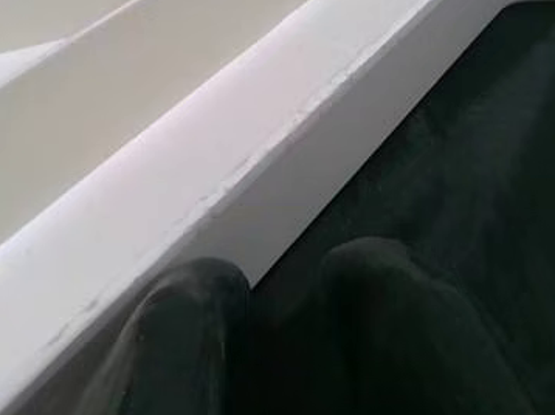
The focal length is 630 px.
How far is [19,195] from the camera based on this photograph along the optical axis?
127 mm

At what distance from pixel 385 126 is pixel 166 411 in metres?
0.099

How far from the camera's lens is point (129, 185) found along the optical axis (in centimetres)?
13.9

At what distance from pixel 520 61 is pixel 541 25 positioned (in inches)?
0.89

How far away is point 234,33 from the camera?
17.0 cm

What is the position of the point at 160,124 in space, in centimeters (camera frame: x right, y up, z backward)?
(-2.9, 2.1, -15.4)

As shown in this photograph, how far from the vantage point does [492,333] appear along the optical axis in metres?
0.075

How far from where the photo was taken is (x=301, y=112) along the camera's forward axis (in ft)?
0.347

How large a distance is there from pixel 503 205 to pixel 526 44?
66 millimetres

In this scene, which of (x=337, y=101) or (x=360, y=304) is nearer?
(x=360, y=304)

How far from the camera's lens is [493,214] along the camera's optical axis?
134mm

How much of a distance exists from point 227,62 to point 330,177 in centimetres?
6.1

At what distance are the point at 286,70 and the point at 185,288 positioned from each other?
10.4 cm

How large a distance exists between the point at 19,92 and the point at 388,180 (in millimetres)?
81

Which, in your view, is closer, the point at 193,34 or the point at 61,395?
the point at 61,395

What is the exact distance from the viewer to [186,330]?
0.226 ft

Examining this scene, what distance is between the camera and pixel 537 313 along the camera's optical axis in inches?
4.68

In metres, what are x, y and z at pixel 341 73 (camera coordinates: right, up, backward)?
(0.012, 0.026, -0.120)

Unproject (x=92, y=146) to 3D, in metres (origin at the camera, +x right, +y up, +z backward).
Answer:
(-0.042, 0.014, -0.140)

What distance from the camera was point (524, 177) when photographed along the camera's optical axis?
14.3 centimetres

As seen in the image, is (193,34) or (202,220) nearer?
(202,220)
